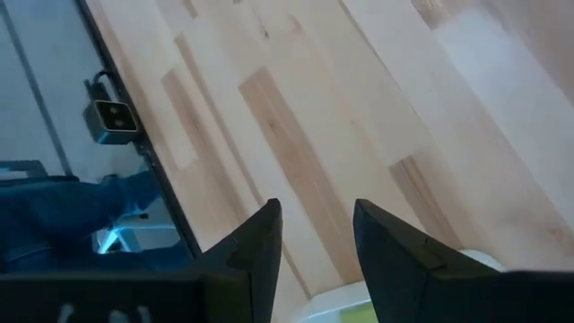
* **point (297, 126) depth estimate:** 28.9 centimeters
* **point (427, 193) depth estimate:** 24.4 centimeters
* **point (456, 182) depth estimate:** 23.5 centimeters
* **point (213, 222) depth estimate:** 33.8 centimeters
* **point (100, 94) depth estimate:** 35.8 centimeters
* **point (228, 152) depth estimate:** 32.4 centimeters
